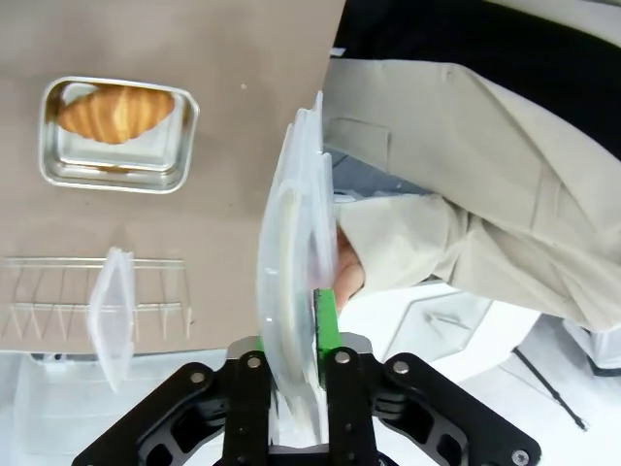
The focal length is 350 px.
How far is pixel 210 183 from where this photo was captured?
465mm

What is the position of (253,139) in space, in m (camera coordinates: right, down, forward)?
(-0.082, -0.135, 0.456)

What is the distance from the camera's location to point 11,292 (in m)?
0.411

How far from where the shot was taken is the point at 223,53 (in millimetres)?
384

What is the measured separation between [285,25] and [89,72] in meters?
0.253

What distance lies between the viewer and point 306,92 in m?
0.451

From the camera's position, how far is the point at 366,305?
76.3 cm

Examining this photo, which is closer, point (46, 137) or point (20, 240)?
point (46, 137)

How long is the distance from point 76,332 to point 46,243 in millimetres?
181

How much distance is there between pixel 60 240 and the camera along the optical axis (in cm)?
41.3

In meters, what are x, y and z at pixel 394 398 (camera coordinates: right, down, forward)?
(0.023, 0.047, 0.095)

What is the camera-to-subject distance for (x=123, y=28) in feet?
1.051

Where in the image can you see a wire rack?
[58,292]

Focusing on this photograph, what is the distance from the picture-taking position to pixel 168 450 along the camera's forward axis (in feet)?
0.267

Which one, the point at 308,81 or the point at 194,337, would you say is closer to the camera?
the point at 308,81

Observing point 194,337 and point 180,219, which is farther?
point 194,337

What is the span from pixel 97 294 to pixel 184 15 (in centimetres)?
34.2

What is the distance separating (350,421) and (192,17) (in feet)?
1.437

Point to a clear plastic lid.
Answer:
(289, 234)
